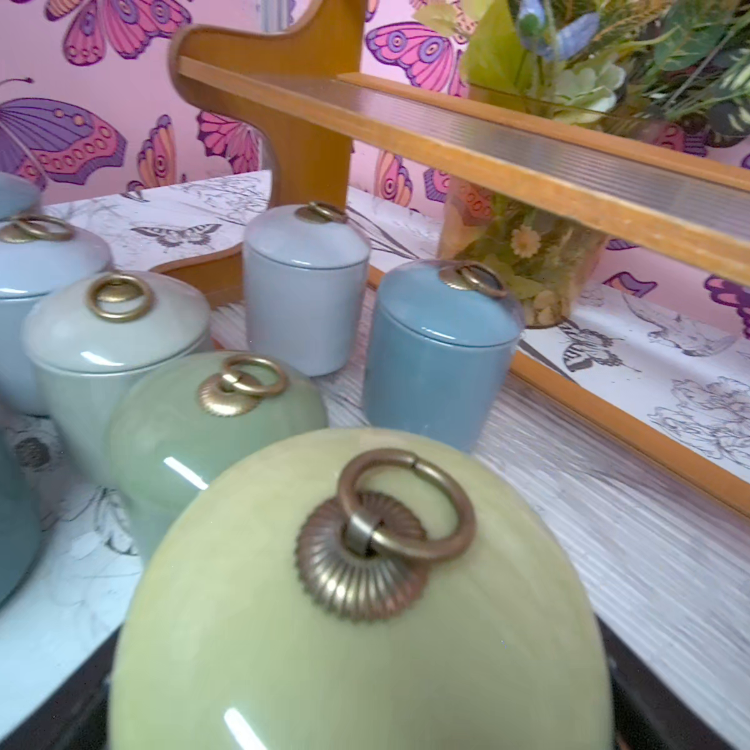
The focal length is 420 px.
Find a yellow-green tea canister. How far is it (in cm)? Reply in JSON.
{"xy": [355, 616], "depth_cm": 6.2}
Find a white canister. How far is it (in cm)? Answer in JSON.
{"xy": [306, 292], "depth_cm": 23.3}
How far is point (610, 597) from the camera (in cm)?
20.2
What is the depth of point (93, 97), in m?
0.520
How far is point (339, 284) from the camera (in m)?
0.235
